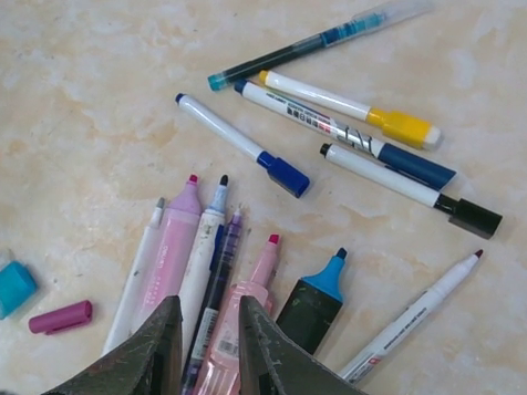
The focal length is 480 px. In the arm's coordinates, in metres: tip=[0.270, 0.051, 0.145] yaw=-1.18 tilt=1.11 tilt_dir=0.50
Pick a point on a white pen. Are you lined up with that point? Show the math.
White pen: at (427, 302)
Spot straight below the gripper: (265, 329)
Gap right in the image ≈ 0.089 m
Gap up in the image ≈ 0.013 m
Image right, in the arm's axes = (cos(yaw), sin(yaw)) = (cos(-1.18), sin(-1.18)) = (0.381, -0.925)
Image up, in the arm's axes = (-sin(yaw), cos(yaw)) = (0.925, 0.381)
Move = gap right × image right + gap up × image up = 0.089 × (0.381, -0.925) + 0.013 × (0.925, 0.381) = (0.046, -0.077) m
Target = tip + move = (0.270, 0.051) + (0.046, -0.077) = (0.316, -0.026) m
Length of the move = √(0.046² + (-0.077)²) = 0.090 m
Lined up (within 0.02 m)? 0.090 ≥ 0.02, so no
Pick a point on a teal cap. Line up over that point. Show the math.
Teal cap: at (10, 288)
Spot straight below the gripper: (265, 329)
Gap right in the image ≈ -0.162 m
Gap up in the image ≈ 0.026 m
Image right, in the arm's axes = (cos(yaw), sin(yaw)) = (cos(-1.18), sin(-1.18)) = (0.381, -0.925)
Image up, in the arm's axes = (-sin(yaw), cos(yaw)) = (0.925, 0.381)
Move = gap right × image right + gap up × image up = -0.162 × (0.381, -0.925) + 0.026 × (0.925, 0.381) = (-0.038, 0.160) m
Target = tip + move = (0.270, 0.051) + (-0.038, 0.160) = (0.232, 0.211) m
Length of the move = √((-0.038)² + 0.160²) = 0.164 m
Lined up already (within 0.02 m)? 0.164 ≥ 0.02, so no
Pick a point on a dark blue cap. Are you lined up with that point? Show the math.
Dark blue cap: at (287, 175)
Spot straight below the gripper: (265, 329)
Gap right in the image ≈ 0.016 m
Gap up in the image ≈ 0.087 m
Image right, in the arm's axes = (cos(yaw), sin(yaw)) = (cos(-1.18), sin(-1.18)) = (0.381, -0.925)
Image up, in the arm's axes = (-sin(yaw), cos(yaw)) = (0.925, 0.381)
Move = gap right × image right + gap up × image up = 0.016 × (0.381, -0.925) + 0.087 × (0.925, 0.381) = (0.087, 0.018) m
Target = tip + move = (0.270, 0.051) + (0.087, 0.018) = (0.357, 0.069) m
Length of the move = √(0.087² + 0.018²) = 0.089 m
Lined up (within 0.02 m)? 0.089 ≥ 0.02, so no
